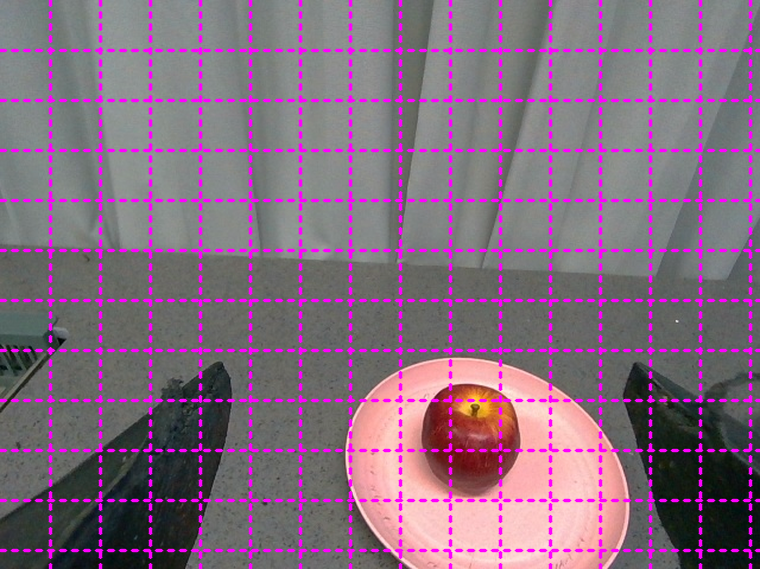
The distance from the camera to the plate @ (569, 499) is 15.0 inches.
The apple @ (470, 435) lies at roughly 13.7 inches from the camera.
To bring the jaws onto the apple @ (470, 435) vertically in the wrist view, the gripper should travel 7.8 inches down.
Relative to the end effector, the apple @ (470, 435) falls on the right.
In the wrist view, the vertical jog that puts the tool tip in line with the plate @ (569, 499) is 10.6 inches down.
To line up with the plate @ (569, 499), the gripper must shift right.
